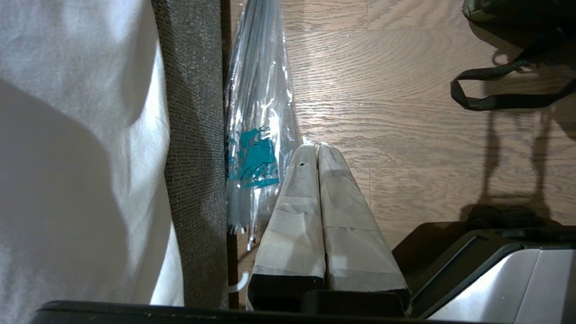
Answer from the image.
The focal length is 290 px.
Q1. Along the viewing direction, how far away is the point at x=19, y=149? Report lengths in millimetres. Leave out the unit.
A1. 127

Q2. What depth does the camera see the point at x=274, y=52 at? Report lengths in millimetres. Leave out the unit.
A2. 508

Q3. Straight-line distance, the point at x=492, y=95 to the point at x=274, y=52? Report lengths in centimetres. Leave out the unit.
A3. 40.4

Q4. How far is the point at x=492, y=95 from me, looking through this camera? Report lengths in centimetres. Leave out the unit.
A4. 52.9

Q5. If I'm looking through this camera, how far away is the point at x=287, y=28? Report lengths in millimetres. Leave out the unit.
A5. 548

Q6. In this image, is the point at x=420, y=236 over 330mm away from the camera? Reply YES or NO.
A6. YES

